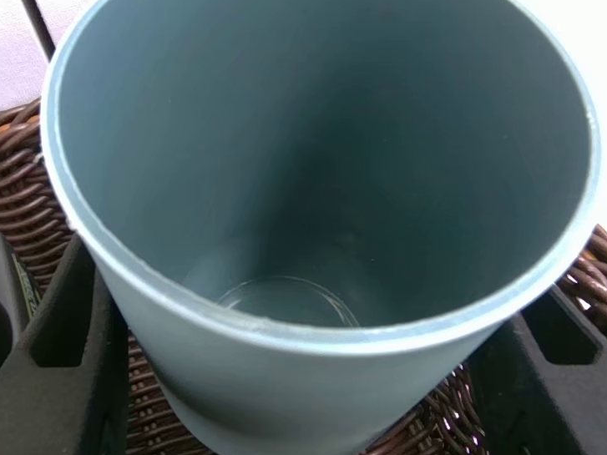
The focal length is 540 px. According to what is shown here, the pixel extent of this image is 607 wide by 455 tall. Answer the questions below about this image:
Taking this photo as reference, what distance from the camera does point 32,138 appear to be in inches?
6.43

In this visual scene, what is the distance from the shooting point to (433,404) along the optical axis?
20.3 centimetres

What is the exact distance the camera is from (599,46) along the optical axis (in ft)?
0.935

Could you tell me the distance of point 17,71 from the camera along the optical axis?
0.165 m

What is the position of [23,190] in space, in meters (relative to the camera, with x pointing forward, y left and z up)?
(0.173, 0.095, 0.012)

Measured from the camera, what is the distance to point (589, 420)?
0.077 m

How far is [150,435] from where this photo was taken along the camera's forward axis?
0.203 meters

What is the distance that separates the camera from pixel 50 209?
183mm

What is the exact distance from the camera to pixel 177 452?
0.200m

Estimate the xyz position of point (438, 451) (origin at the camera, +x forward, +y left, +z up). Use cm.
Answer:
(20.2, -4.8, -8.1)

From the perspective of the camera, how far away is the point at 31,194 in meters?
0.175

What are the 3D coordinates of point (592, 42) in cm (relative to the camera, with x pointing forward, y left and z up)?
(28.0, -14.2, 9.2)
